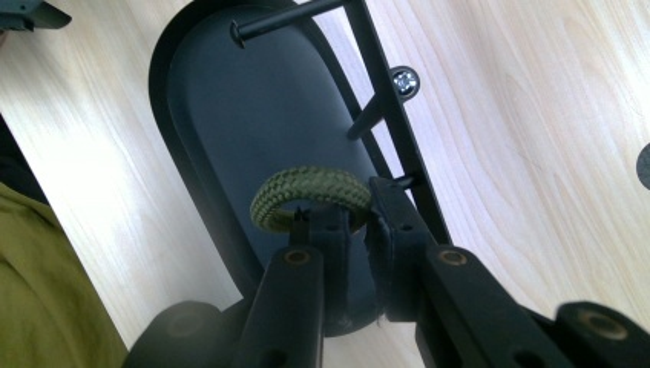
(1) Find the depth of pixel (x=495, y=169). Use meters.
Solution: Its depth is about 0.301 m.
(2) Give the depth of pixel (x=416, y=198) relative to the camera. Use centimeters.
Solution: I'd say 9.4 cm.
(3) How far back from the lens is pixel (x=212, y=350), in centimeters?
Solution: It's 5.2 cm away.
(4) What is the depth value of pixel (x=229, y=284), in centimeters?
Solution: Pixel (x=229, y=284) sits about 30.3 cm away.
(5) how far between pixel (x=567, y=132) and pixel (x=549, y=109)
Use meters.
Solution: ~0.027 m
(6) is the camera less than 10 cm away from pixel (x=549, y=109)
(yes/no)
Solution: No
